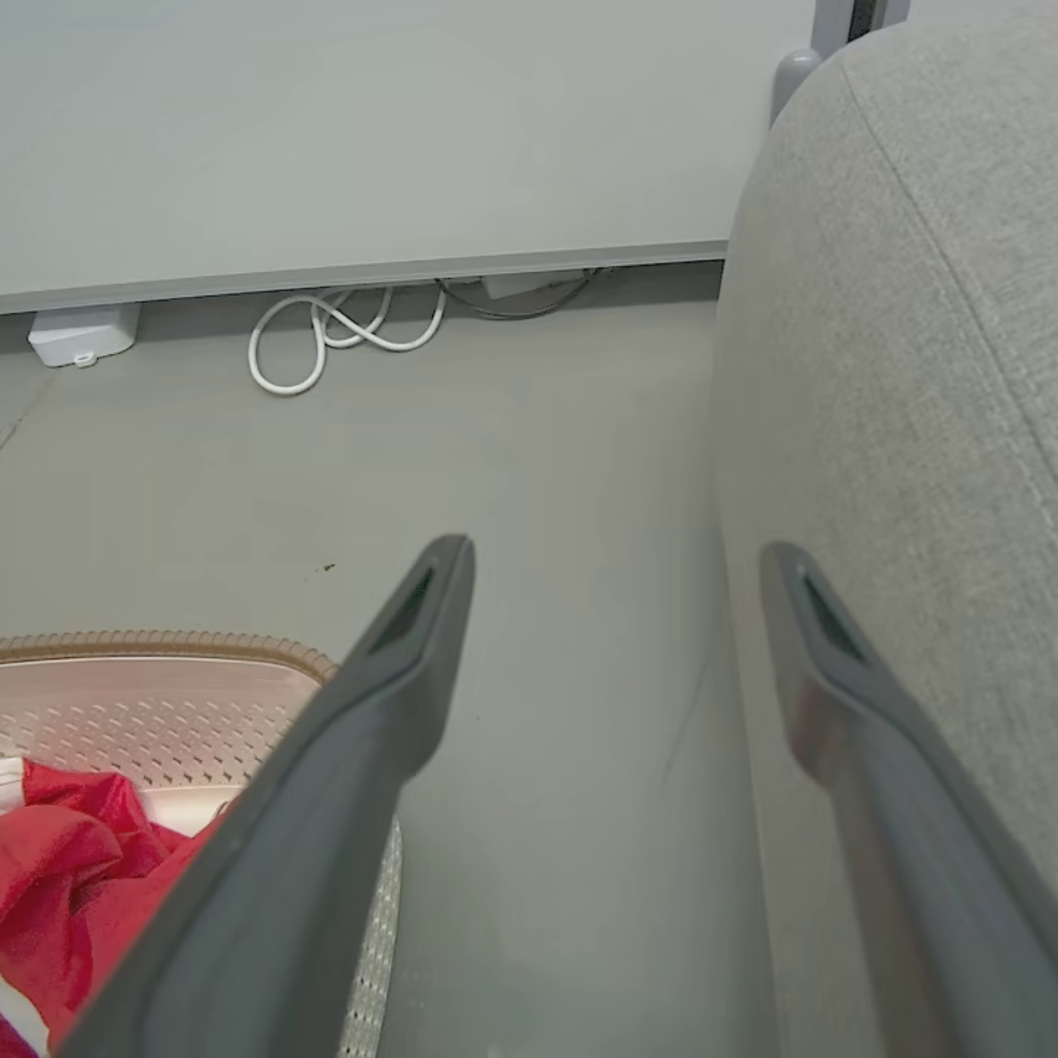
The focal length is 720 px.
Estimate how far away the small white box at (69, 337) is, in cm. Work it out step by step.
True size ≈ 9.9 cm
Opposite edges: (30, 341), (135, 332)
Size in the image = √((135 − 30)² + (341 − 332)²) = 105 px
Depth = focal length × true size ÷ size in the image = 720 × 9.9 ÷ 105 = 67.9 cm
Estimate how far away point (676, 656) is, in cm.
49.5
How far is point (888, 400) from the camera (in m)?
0.196
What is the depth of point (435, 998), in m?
0.375
